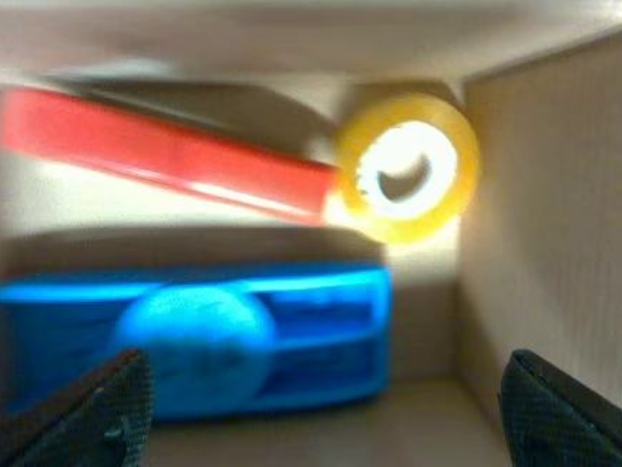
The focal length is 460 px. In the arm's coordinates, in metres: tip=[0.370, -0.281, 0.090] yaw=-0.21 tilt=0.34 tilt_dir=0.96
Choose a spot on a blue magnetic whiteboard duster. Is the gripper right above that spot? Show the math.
Blue magnetic whiteboard duster: at (261, 336)
Spot straight below the gripper: (291, 270)
Gap right in the picture ≈ -0.011 m
Gap up in the picture ≈ -0.023 m
Picture right, in the arm's axes = (cos(yaw), sin(yaw)) = (cos(-0.21), sin(-0.21)) = (0.978, -0.208)
Picture up, in the arm's axes = (-sin(yaw), cos(yaw)) = (0.208, 0.978)
Move = gap right × picture right + gap up × picture up = -0.011 × (0.978, -0.208) + (-0.023) × (0.208, 0.978) = (-0.016, -0.020) m
New position = tip + move = (0.370, -0.281) + (-0.016, -0.020) = (0.354, -0.301) m
Distance to move = √((-0.016)² + (-0.020)²) = 0.026 m
Lined up (within 0.02 m)? 0.026 ≥ 0.02, so no
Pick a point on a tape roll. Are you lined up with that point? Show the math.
Tape roll: at (410, 126)
Spot straight below the gripper: (291, 270)
Gap right in the picture ≈ 0.043 m
Gap up in the picture ≈ 0.054 m
Picture right, in the arm's axes = (cos(yaw), sin(yaw)) = (cos(-0.21), sin(-0.21)) = (0.978, -0.208)
Picture up, in the arm's axes = (-sin(yaw), cos(yaw)) = (0.208, 0.978)
Move = gap right × picture right + gap up × picture up = 0.043 × (0.978, -0.208) + 0.054 × (0.208, 0.978) = (0.053, 0.044) m
New position = tip + move = (0.370, -0.281) + (0.053, 0.044) = (0.423, -0.237) m
Distance to move = √(0.053² + 0.044²) = 0.069 m
Lined up (within 0.02 m)? 0.069 ≥ 0.02, so no
